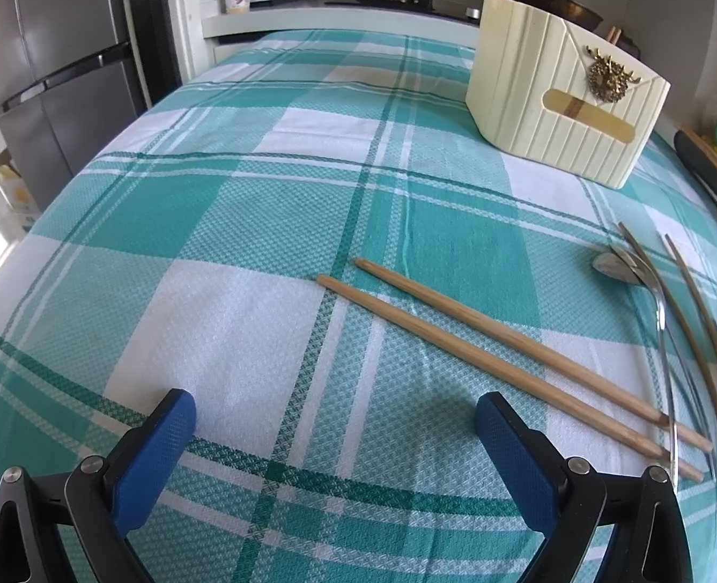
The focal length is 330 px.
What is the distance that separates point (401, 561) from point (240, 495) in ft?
0.187

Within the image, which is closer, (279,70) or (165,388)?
(165,388)

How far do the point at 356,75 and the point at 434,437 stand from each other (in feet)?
1.208

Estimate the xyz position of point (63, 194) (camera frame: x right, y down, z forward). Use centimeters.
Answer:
(-23.6, -8.1, 17.9)

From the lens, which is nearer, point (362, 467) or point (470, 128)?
point (362, 467)

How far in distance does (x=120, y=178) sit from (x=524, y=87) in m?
0.304

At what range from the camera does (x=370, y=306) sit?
0.134 metres

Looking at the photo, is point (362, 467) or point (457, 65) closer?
point (362, 467)

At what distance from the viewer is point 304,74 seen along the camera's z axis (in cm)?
32.0

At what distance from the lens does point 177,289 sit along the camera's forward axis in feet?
0.441

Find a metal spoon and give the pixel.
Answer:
[622,266]

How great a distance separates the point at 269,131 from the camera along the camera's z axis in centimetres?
22.5

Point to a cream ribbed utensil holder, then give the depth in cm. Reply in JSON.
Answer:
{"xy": [566, 92], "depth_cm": 17.7}

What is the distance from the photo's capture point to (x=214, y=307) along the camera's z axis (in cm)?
13.0

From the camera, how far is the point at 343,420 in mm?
107

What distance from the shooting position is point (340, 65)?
0.348 meters

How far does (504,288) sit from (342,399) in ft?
0.303

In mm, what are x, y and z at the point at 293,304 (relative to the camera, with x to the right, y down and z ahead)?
(-27, 5, 134)

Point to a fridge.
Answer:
[53,69]

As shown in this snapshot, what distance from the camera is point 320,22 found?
48.7cm
